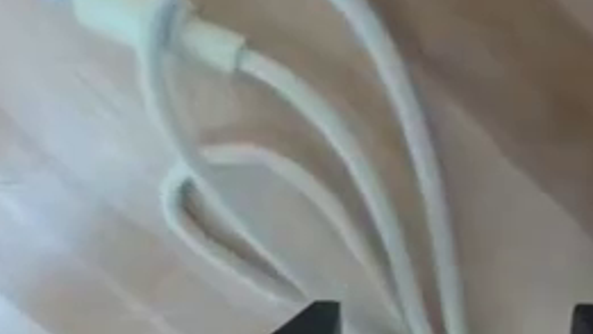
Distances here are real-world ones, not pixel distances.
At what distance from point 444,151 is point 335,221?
2.2 cm

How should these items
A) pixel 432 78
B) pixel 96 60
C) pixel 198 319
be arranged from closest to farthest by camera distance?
pixel 432 78 → pixel 96 60 → pixel 198 319

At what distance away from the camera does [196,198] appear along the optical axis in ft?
0.419

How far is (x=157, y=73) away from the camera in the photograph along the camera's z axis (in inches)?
4.43

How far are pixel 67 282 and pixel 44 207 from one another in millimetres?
18

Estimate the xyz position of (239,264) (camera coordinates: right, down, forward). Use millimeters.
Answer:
(-10, 17, 130)

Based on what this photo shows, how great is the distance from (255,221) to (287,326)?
0.031 m

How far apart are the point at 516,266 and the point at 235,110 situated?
0.163 feet

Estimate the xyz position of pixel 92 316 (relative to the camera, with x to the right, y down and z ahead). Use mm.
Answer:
(-41, 31, 154)

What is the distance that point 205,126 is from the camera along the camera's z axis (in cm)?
11.9

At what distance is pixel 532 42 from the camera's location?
94 millimetres

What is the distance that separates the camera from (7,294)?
0.528ft

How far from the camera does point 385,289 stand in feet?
0.399

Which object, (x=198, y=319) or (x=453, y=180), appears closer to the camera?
(x=453, y=180)

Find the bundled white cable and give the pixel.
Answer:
[319, 203]

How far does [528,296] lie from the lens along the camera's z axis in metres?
0.112

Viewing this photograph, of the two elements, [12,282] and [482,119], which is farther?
[12,282]

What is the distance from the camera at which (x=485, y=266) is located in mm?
113
